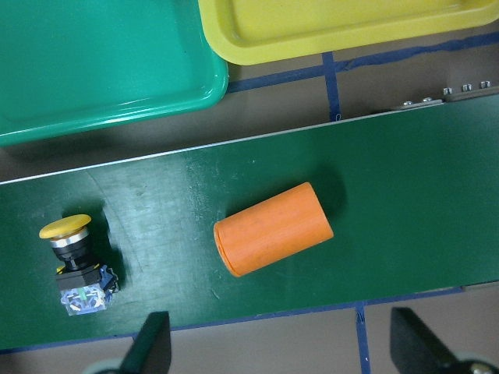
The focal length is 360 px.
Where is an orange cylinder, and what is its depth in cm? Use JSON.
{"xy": [281, 226], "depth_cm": 26.6}
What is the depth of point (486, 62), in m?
0.328
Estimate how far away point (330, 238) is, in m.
0.273
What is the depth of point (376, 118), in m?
0.275
